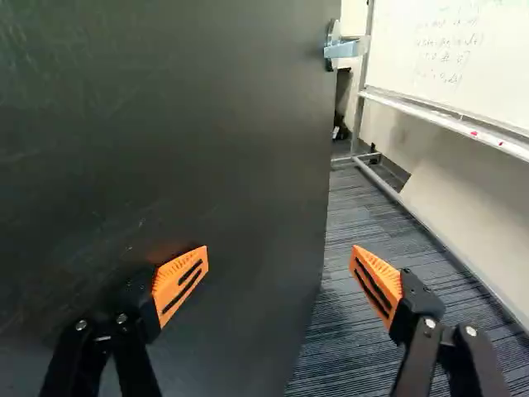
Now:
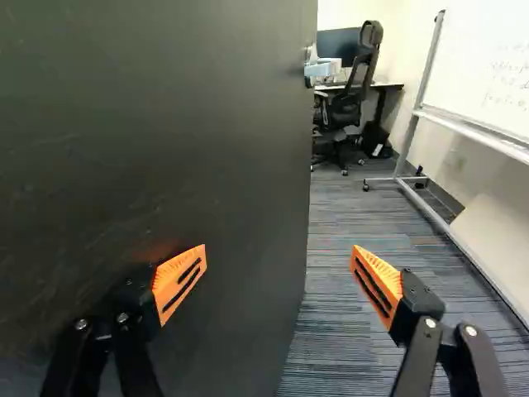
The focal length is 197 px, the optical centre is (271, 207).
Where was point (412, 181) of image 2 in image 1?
[367, 158]
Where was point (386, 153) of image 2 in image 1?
[342, 134]
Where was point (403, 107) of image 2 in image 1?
[352, 89]
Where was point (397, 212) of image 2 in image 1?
[357, 188]
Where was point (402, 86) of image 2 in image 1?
[350, 69]
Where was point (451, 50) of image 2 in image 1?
[383, 32]
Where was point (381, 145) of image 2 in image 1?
[338, 128]
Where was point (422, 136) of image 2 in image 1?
[371, 115]
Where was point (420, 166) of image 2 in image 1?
[372, 143]
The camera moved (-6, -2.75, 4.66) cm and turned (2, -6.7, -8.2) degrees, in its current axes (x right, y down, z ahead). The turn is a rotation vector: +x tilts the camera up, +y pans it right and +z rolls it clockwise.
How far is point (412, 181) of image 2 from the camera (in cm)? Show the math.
In image 1: (367, 158)
Lens distortion: small
With the camera's turn undone = (367, 158) rotated by (-2, 6.7, 8.2) degrees = (403, 179)
Parallax in x = 403 - 412 = -9 px, too small to triangulate
Estimated depth ~ 178.7 cm
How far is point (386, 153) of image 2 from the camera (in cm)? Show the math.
In image 1: (342, 134)
Lens distortion: small
With the camera's turn undone = (342, 134) rotated by (-2, 6.7, 8.2) degrees = (378, 151)
Parallax in x = 378 - 386 = -8 px, too small to triangulate
Estimated depth ~ 238.7 cm
